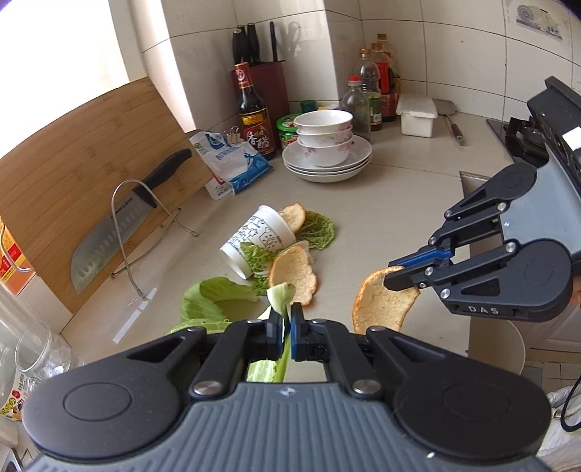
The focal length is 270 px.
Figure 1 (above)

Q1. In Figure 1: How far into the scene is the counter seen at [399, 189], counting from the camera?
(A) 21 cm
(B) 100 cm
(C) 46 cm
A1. C

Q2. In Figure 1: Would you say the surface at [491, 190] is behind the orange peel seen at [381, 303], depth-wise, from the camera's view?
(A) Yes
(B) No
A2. B

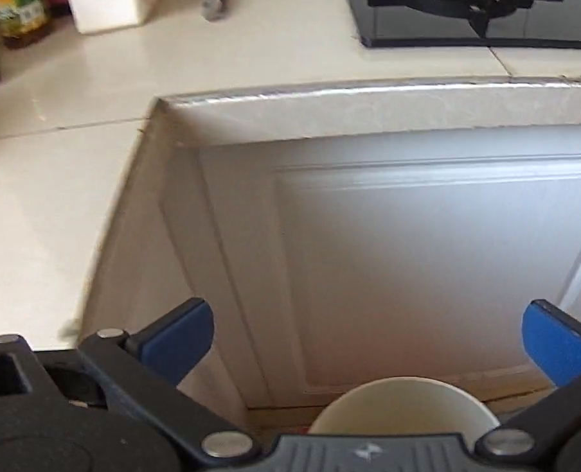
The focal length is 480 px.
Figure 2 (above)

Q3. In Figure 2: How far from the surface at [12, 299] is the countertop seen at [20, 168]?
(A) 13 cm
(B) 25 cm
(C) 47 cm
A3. A

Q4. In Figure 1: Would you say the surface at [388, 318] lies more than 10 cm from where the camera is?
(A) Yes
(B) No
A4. A

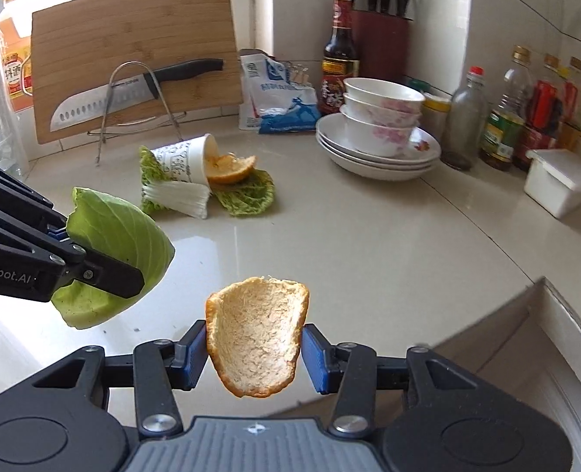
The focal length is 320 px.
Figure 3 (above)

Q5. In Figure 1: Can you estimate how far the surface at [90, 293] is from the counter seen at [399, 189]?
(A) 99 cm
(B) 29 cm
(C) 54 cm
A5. C

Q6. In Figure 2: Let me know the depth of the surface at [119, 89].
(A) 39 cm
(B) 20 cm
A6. A

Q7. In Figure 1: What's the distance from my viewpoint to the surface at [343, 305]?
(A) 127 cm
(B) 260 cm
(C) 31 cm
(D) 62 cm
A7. C

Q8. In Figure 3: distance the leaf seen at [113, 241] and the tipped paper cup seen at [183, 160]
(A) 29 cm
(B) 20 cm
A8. B

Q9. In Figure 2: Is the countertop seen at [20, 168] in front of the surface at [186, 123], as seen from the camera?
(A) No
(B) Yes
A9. B

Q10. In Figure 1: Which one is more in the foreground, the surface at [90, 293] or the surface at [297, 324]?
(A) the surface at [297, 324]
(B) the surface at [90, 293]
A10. A

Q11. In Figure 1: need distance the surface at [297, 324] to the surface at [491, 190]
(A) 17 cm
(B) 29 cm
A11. A

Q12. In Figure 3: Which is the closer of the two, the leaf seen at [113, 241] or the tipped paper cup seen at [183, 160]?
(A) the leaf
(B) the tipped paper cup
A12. A

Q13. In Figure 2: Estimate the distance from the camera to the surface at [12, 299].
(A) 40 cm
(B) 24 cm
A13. B

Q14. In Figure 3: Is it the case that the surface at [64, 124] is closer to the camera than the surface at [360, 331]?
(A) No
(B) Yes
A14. A

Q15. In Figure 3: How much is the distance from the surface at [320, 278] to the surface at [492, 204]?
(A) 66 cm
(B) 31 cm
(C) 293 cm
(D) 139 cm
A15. B

